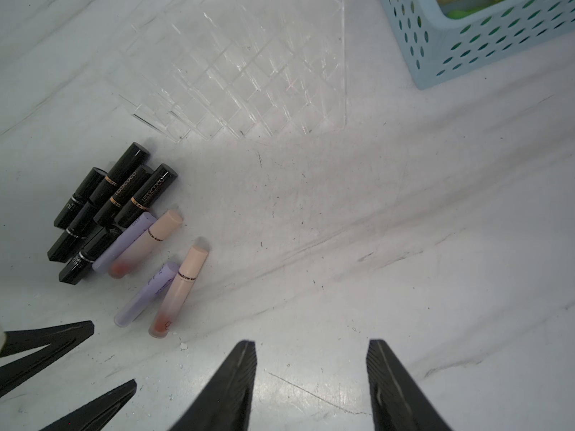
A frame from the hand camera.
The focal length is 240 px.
> how far is the blue basket at 446,47 off the gripper line vertically in the hand cam
11.4 centimeters up
> How far must the fingertips go to be at the pale pink tube at 197,255?
19.9 centimeters
> left or right to line up w/ the blue basket at 446,47?
right
> Suppose you drive the end effector forward by 30 centimeters. Would you still come up short of the blue basket at 446,47?
nope
